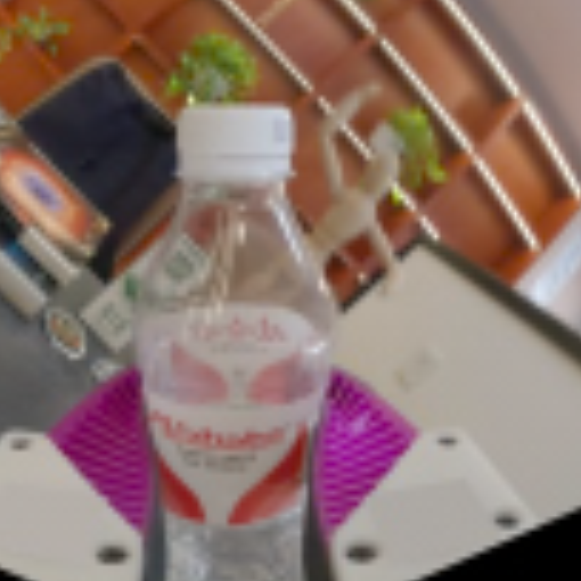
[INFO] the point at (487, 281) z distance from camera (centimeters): 107.9
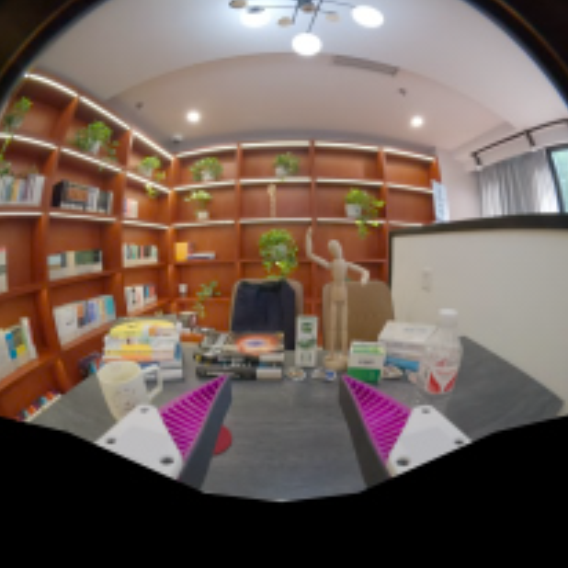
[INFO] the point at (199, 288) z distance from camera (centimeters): 273.1
